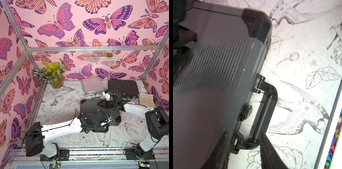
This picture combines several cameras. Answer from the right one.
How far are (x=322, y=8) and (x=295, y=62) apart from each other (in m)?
0.133

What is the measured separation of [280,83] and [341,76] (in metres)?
0.119

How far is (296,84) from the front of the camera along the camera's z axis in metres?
0.232

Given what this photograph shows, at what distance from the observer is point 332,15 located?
9.34 inches

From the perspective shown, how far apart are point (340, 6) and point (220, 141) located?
33.8 cm

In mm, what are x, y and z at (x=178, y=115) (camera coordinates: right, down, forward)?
(-141, 52, 152)

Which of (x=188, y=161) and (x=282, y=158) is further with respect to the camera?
(x=282, y=158)

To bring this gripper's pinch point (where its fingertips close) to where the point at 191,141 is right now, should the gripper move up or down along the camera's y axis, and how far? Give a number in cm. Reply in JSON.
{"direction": "down", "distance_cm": 4.0}

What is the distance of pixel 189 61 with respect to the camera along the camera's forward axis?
15.9 cm

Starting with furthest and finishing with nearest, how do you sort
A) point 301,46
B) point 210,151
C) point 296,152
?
1. point 301,46
2. point 296,152
3. point 210,151

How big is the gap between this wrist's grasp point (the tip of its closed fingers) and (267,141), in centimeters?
2.7

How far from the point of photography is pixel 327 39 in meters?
0.234

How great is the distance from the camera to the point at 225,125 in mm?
142

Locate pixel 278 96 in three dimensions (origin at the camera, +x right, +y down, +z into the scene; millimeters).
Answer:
(47, 27, 233)

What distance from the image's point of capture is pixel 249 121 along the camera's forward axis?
0.234 meters

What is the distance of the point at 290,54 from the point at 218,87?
183mm

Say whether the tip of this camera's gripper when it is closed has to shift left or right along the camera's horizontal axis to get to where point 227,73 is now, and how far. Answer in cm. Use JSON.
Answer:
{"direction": "left", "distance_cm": 3.6}

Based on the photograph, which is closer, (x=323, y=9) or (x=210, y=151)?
(x=210, y=151)

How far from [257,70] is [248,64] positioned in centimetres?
3.7

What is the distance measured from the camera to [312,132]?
0.716 ft

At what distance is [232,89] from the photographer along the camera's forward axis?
14.5 cm

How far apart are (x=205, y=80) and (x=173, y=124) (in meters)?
0.096

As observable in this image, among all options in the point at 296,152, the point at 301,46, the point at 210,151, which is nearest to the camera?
the point at 210,151

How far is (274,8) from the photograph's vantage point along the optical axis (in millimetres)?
254

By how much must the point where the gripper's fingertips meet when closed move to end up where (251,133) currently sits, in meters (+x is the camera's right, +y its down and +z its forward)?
(-0.003, 0.063, 0.136)

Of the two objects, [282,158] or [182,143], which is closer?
[182,143]

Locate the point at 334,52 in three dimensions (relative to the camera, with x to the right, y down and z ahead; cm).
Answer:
(16.4, -6.6, 22.9)
